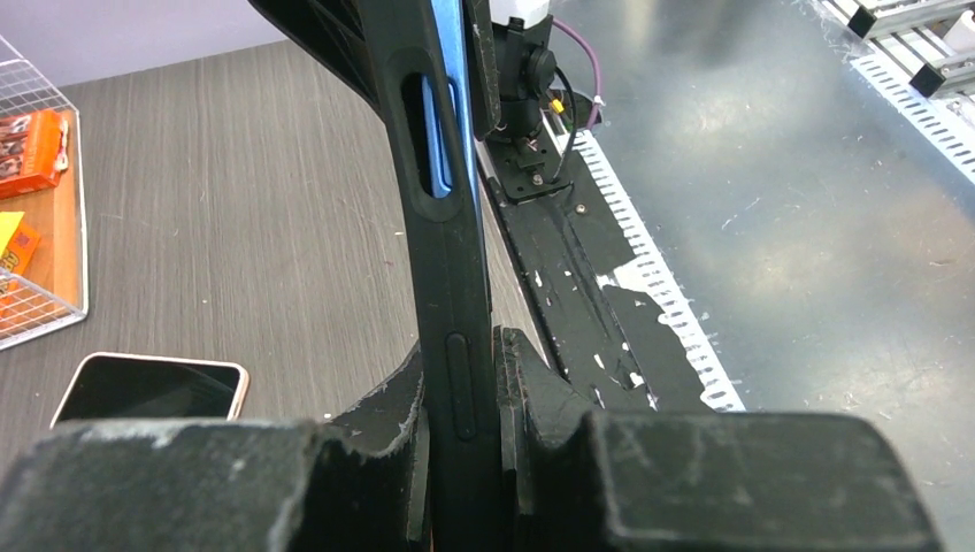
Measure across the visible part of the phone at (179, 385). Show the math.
Real span ≈ 15.9 cm
Endpoints: (66, 390), (249, 382)
Span in pixels = sqrt((249 - 66)^2 + (390 - 382)^2) = 183 px
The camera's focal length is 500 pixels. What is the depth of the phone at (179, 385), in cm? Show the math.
Depth = focal length * real span / span in pixels = 500 * 15.9 / 183 = 43.4 cm
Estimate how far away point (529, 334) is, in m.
0.44
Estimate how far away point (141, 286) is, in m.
0.48
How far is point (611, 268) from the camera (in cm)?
46.8
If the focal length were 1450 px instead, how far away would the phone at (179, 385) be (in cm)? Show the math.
Depth = focal length * real span / span in pixels = 1450 * 15.9 / 183 = 126.0 cm
